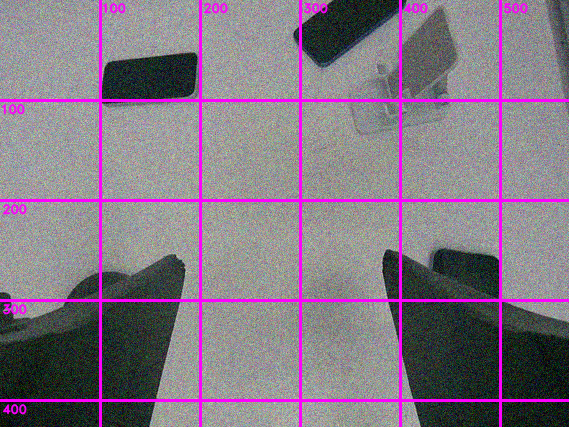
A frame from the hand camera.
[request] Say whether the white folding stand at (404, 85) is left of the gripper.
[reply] no
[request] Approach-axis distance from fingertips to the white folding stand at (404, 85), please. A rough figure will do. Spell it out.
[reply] two hundred sixty-three millimetres
